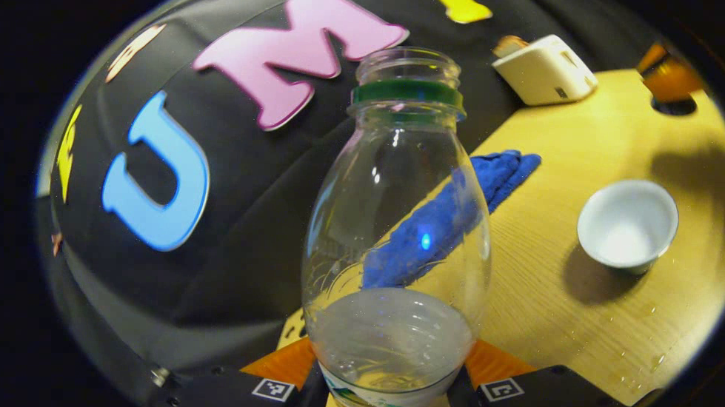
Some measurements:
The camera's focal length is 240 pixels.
- Point (x=398, y=138): more than 20 cm from the lens or not? (Y/N)
- N.
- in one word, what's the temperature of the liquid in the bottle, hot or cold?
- unknown
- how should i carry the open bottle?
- upright, without squeezing it hard
- Need to know if point (x=500, y=62) is further from the camera than point (x=508, y=234). (Y/N)
- Y.
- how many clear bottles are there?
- just one
- Depth estimate for the wooden table at (x=560, y=306), please.
- 12.2 cm.
- Measure the straight-line distance from point (x=389, y=45) to the wooden table at (x=560, y=306).
- 52.2 cm.
